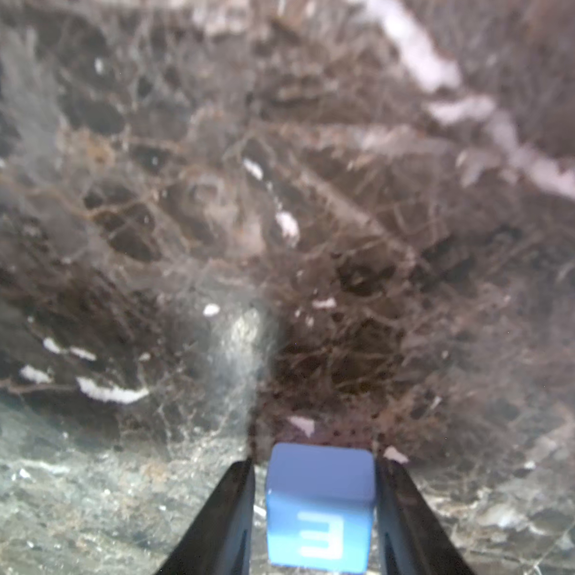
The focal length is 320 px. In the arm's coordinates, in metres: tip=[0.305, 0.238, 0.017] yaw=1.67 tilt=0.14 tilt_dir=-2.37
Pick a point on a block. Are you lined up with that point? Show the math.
Block: pixel (318, 480)
Going straight down, the gripper lands at: (314, 479)
Offset right in the image ≈ 0.001 m
Offset up in the image ≈ 0.009 m
Image right, in the arm's axes = (cos(yaw), sin(yaw)) = (cos(1.67), sin(1.67)) = (-0.099, 0.995)
Image up, in the arm's axes = (-sin(yaw), cos(yaw)) = (-0.995, -0.099)
Move = offset right × image right + offset up × image up = 0.001 × (-0.099, 0.995) + 0.009 × (-0.995, -0.099) = (-0.009, 0.000) m
Goal = tip + move = (0.305, 0.238) + (-0.009, 0.000) = (0.296, 0.238) m
Distance to move = √((-0.009)² + 0.000²) = 0.009 m
Lined up (within 0.02 m)? 0.009 < 0.02, so yes
